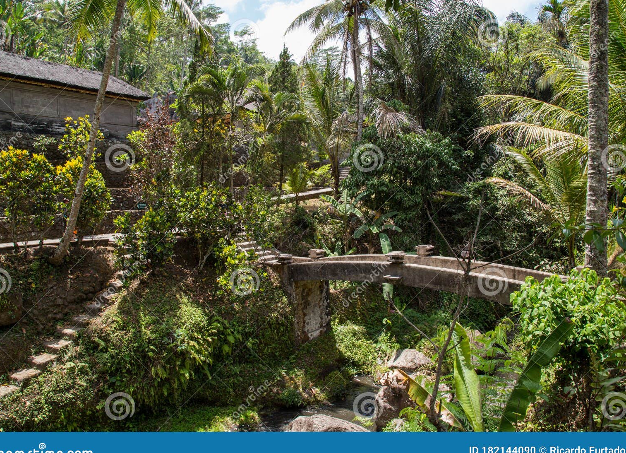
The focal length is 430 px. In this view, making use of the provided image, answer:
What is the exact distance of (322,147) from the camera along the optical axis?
21304mm

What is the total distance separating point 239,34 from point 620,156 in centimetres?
5810

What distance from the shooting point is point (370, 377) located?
15.2m

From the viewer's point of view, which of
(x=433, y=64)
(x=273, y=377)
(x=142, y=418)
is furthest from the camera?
(x=433, y=64)

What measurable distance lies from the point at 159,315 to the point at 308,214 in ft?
33.5

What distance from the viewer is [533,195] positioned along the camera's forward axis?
54.2 ft

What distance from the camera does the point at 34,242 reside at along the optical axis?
13.3m

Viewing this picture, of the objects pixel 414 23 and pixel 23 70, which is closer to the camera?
pixel 23 70

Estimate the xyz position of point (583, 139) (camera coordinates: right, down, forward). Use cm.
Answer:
(682, -219, 1102)

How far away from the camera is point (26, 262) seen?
1218 centimetres

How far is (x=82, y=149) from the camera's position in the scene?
1374 cm

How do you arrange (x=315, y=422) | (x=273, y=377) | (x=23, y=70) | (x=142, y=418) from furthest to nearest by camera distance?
(x=23, y=70)
(x=273, y=377)
(x=142, y=418)
(x=315, y=422)

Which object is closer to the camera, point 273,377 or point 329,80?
point 273,377

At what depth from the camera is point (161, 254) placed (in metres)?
13.5

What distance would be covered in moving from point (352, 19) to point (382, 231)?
31.8 feet

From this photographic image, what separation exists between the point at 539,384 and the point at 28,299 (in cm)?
1226

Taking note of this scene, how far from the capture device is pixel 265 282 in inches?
611

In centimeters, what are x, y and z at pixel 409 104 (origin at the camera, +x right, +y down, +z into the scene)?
(499, -629, 2241)

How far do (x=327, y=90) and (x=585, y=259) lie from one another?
15441 millimetres

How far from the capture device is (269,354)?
1460 cm

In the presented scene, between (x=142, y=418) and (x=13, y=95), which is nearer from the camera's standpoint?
(x=142, y=418)

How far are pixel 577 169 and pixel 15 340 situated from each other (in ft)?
51.0

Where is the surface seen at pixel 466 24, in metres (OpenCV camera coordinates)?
(7.13, -9.38, 20.24)
